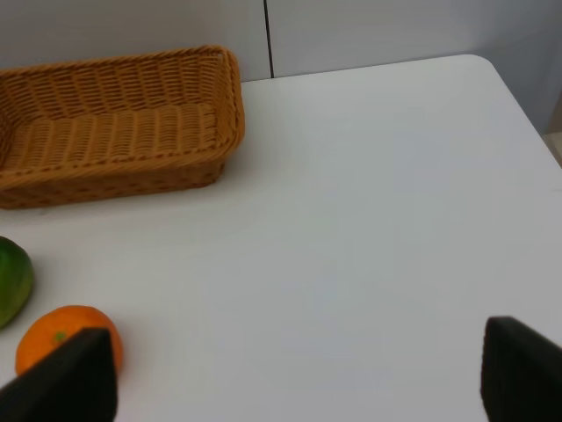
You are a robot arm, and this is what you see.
Without touching the camera, which way should the green oval fruit at (10, 280) be moved sideways so that it's centred horizontally in the frame? Answer: right
If the robot's other arm moved the orange at (54, 328) into line with this gripper, toward which side of the image would it move it? Answer: right
